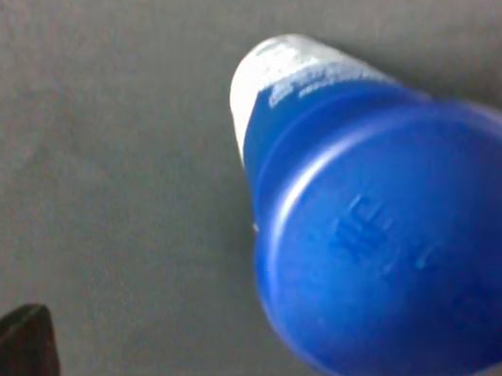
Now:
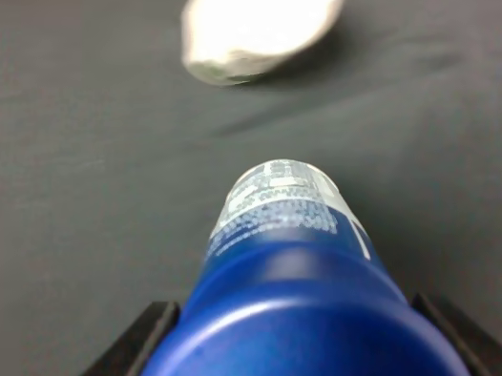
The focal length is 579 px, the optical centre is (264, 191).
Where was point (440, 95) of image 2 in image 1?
out of view
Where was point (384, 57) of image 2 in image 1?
out of view
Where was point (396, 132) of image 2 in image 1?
out of view
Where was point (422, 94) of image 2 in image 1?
out of view
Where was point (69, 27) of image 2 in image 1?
out of view
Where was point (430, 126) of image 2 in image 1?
out of view
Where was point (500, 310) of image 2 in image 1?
out of view
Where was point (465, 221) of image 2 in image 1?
out of view
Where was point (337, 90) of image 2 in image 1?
out of view
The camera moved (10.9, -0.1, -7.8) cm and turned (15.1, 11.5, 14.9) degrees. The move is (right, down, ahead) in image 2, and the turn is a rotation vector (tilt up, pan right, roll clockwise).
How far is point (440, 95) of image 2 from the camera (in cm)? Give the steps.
Same point in image 1: out of view, so can't triangulate
Depth ≈ 41.5 cm
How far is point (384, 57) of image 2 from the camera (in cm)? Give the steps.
Same point in image 1: out of view, so can't triangulate
Depth ≈ 40.4 cm
